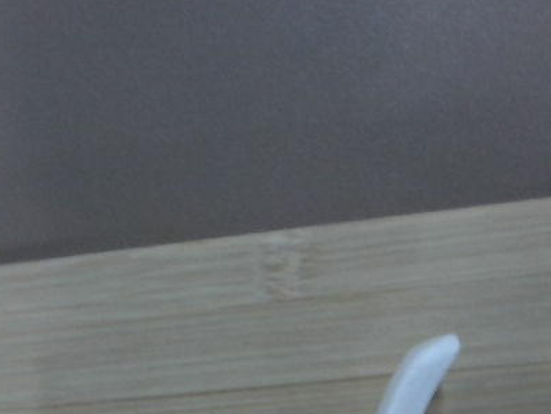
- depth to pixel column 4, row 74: 21 centimeters
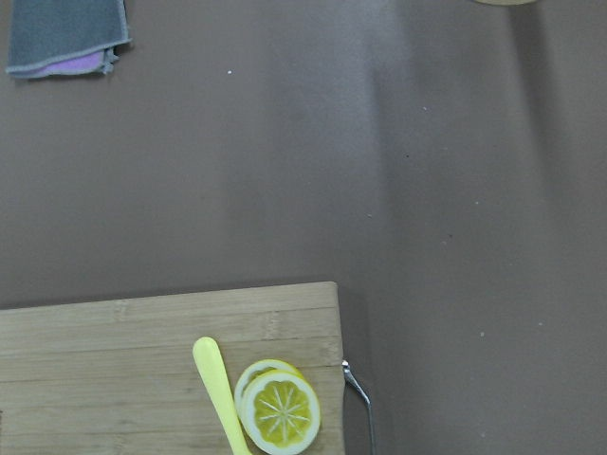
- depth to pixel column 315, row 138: 39 centimeters
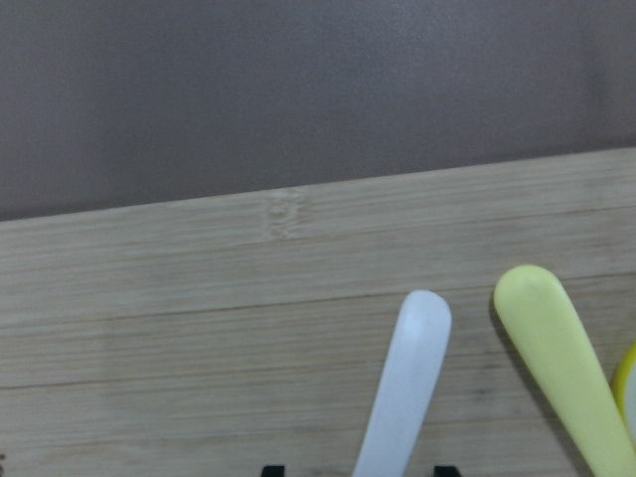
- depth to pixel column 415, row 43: 18 centimeters
